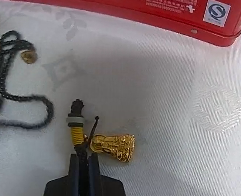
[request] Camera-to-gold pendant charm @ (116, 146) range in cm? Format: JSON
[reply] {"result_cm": 12.4}
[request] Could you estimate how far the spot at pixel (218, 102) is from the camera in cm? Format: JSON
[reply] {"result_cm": 13.5}
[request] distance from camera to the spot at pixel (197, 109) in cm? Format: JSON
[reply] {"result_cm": 13.4}
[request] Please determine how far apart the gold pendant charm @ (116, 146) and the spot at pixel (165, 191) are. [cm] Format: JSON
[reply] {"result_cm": 3.7}
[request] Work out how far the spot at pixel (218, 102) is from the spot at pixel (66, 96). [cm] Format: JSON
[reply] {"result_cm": 9.8}
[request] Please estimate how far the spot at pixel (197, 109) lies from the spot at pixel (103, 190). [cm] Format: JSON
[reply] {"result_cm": 7.7}
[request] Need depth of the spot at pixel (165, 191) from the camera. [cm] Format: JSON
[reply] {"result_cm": 11.5}
